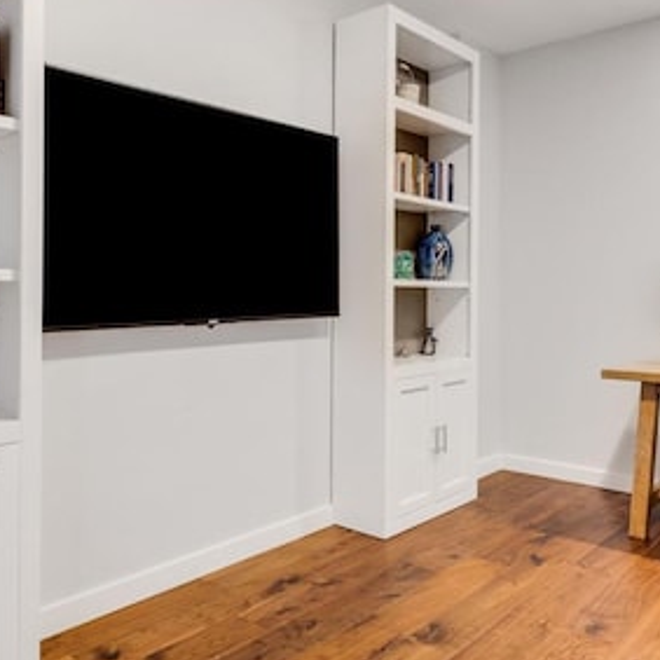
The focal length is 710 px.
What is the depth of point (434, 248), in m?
3.566
